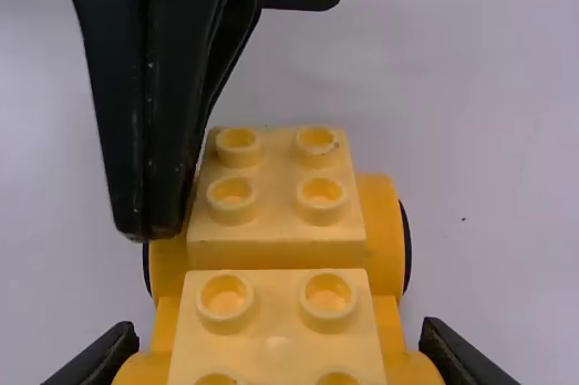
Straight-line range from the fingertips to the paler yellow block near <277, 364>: 3.0 cm.
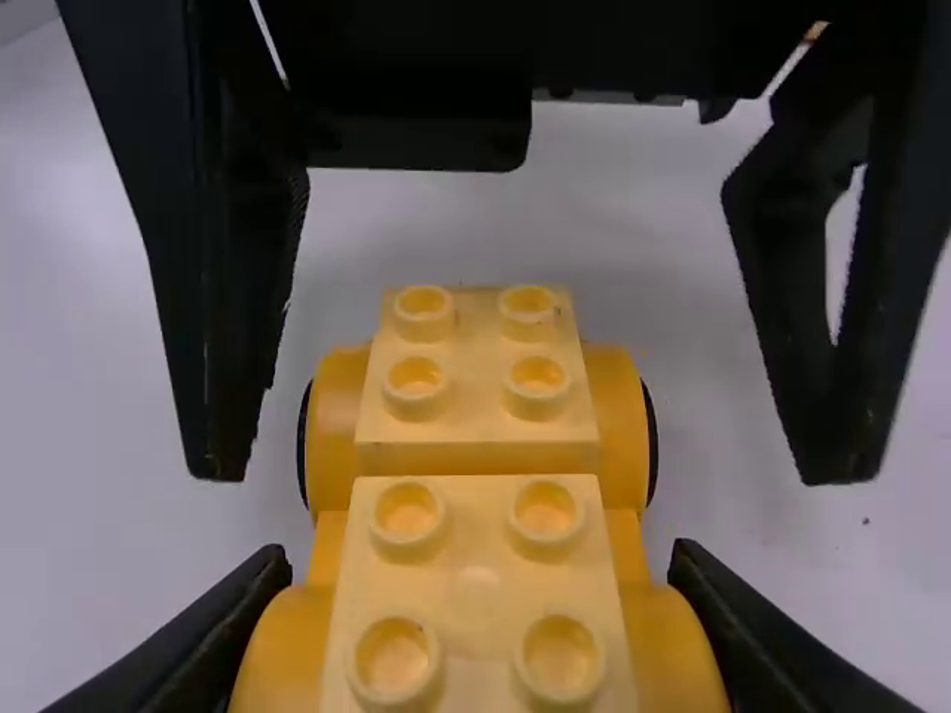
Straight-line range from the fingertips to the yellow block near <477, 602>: 3.1 cm.
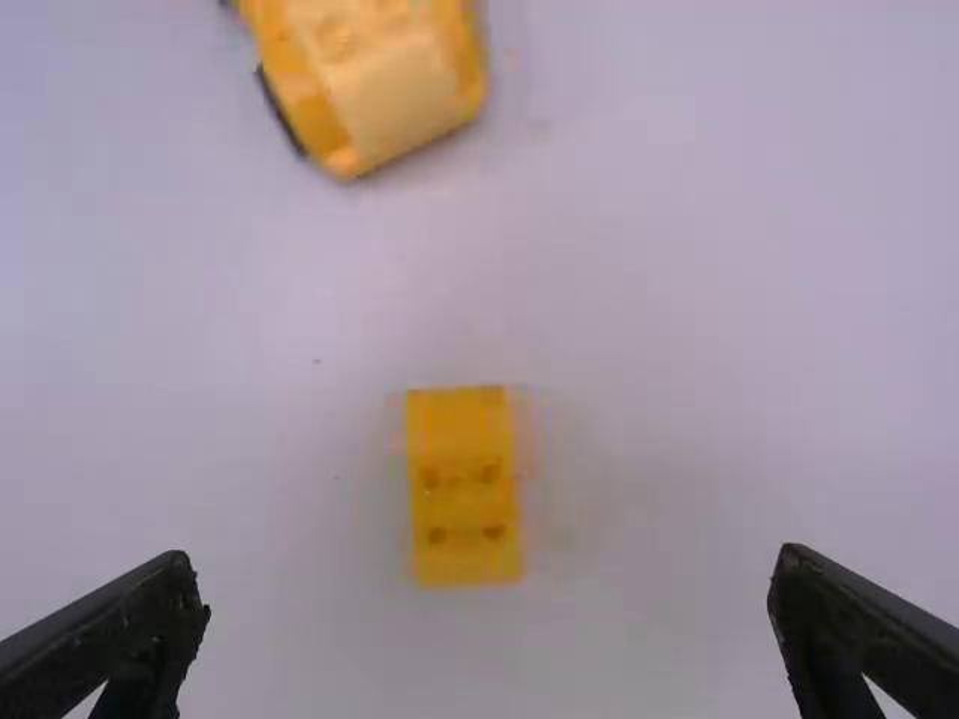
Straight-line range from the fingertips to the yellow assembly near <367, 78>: 12.2 cm.
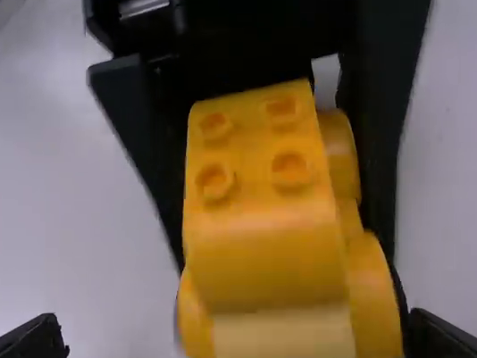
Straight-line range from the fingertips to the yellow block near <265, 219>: 3.8 cm.
